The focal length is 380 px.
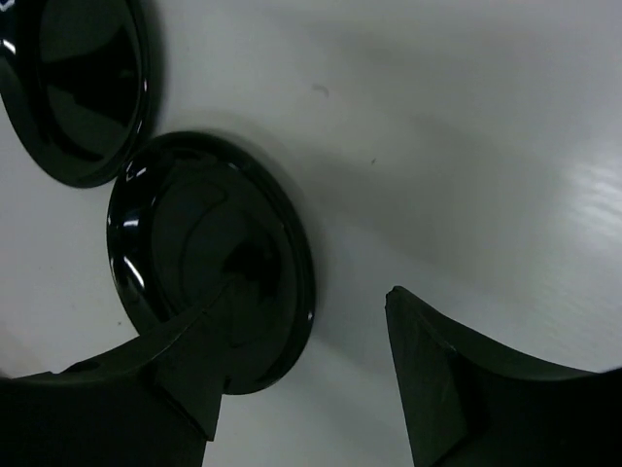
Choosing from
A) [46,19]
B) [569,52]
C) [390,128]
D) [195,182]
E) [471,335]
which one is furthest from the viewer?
[46,19]

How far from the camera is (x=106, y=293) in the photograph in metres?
0.284

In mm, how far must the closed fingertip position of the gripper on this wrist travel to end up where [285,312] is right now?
54

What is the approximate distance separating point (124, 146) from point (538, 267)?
8.86 inches

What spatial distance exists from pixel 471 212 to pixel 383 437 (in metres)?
0.124

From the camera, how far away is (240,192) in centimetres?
19.6

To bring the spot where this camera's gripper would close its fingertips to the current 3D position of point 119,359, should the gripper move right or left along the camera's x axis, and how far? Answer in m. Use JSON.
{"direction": "left", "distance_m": 0.038}

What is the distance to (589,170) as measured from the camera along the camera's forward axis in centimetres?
13.6

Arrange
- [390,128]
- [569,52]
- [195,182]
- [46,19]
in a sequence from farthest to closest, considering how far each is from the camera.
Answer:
[46,19] → [195,182] → [390,128] → [569,52]

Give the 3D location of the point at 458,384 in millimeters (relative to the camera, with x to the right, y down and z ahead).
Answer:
(28, 30, 77)

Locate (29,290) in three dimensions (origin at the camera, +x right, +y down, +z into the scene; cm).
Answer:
(-25.8, 4.7, 33.8)

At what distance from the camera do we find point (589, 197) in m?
0.138

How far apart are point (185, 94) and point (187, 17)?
39 mm

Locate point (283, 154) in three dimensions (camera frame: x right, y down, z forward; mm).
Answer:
(-17, -42, 192)

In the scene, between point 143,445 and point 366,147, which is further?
point 366,147

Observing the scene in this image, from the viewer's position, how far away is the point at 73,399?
1.91 inches

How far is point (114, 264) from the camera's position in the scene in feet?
0.801

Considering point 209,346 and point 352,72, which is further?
point 352,72

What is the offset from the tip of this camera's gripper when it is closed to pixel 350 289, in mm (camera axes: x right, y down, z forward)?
(19, 4, 40)

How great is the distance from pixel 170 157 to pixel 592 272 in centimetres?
20.4

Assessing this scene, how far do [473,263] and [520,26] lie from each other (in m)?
0.090

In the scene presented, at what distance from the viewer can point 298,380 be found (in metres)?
0.214

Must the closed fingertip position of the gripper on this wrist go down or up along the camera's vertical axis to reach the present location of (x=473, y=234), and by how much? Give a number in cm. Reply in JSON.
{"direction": "up", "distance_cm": 2.3}

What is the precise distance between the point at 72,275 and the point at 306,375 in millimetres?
214

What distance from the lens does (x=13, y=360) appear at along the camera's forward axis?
0.383 metres

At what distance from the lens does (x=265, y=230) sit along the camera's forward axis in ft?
0.639

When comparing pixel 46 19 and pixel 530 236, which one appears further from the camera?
pixel 46 19
